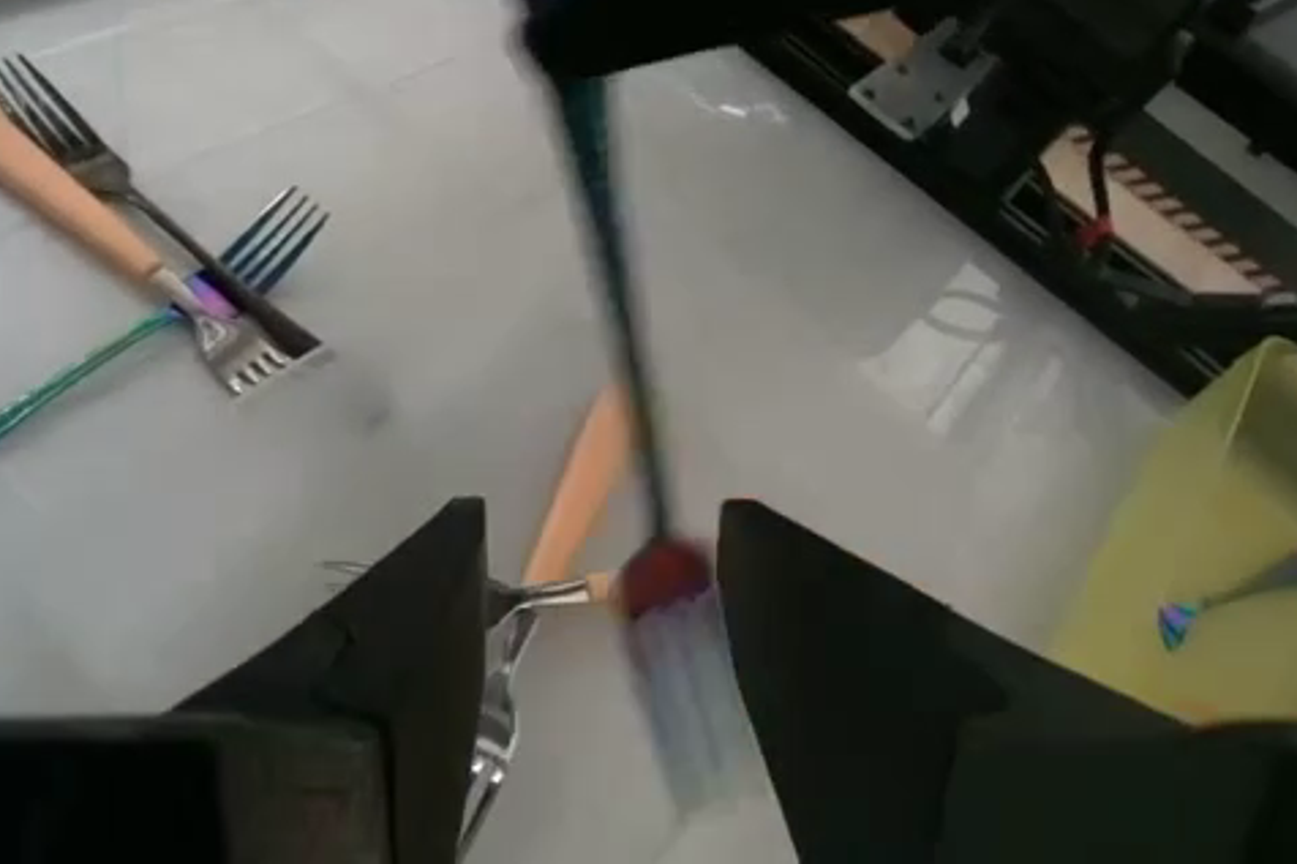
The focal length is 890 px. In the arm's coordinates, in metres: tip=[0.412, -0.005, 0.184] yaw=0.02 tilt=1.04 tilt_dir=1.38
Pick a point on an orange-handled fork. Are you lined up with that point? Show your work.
Orange-handled fork: at (39, 178)
Spot straight below the gripper: (341, 826)
Offset right in the picture ≈ -0.144 m
Offset up in the picture ≈ 0.210 m
Picture right, in the arm's axes = (cos(yaw), sin(yaw)) = (cos(0.02), sin(0.02)) = (1.000, 0.020)
Picture up, in the arm's axes = (-sin(yaw), cos(yaw)) = (-0.020, 1.000)
Move = offset right × picture right + offset up × picture up = -0.144 × (1.000, 0.020) + 0.210 × (-0.020, 1.000) = (-0.148, 0.207) m
New position = tip + move = (0.412, -0.005) + (-0.148, 0.207) = (0.264, 0.202) m
Distance to move = √((-0.148)² + 0.207²) = 0.254 m
Lined up (within 0.02 m)? 0.254 ≥ 0.02, so no
